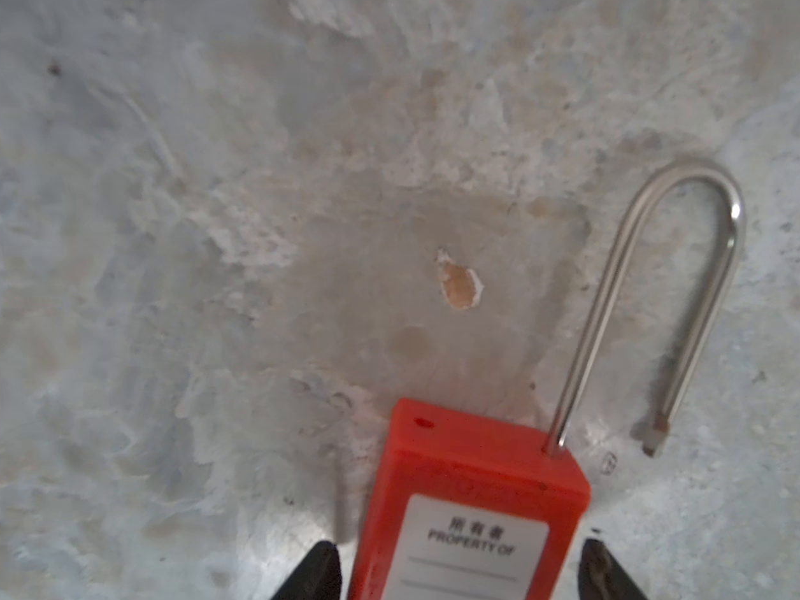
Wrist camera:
Q1. As viewed from the wrist camera, by how much is the padlock above or below the gripper's line? Tell me briefly.
A1. 2.8 cm up relative to the gripper axis.

Q2. Where does the padlock sit laterally compared with the fingertips? Tell me briefly.
A2. My estimate is 0.7 cm to the right.

Q3. Camera-to-padlock range? Tell me briefly.
A3. Estimated at 7.6 cm.

